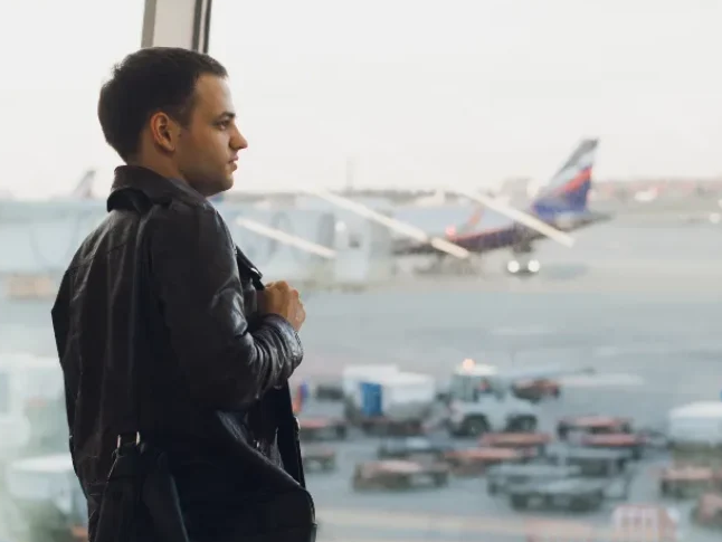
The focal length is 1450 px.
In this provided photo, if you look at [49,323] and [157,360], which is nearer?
[157,360]

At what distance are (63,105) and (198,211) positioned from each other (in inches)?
75.9

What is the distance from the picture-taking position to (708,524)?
2.76 m

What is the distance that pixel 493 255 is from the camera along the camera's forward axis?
3.02 m

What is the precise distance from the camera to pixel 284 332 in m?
1.71

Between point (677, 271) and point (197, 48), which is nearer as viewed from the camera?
point (677, 271)

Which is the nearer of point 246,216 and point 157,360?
point 157,360

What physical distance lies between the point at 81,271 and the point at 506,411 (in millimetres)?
1386

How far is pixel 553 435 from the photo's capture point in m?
2.91

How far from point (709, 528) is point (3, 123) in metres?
1.92

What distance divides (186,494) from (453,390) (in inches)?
57.5

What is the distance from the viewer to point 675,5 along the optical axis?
2.90 meters

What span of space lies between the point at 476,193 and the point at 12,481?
52.5 inches

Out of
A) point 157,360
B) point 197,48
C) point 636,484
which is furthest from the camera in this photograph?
point 197,48

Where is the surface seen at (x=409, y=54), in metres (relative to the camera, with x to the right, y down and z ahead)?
(0.11, -0.47, 3.16)

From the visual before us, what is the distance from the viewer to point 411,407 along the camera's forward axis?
310 centimetres

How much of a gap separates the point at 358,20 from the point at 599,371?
0.96 m

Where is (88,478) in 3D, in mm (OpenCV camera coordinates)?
(-314, 240, 1697)

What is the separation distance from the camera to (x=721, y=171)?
9.27 ft

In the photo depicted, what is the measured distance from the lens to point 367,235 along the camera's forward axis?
3.17 m

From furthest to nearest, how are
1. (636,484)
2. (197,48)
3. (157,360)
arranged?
(197,48), (636,484), (157,360)

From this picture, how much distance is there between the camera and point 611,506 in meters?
2.85

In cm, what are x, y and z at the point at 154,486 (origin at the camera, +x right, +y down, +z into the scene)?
(-22, 23, 159)
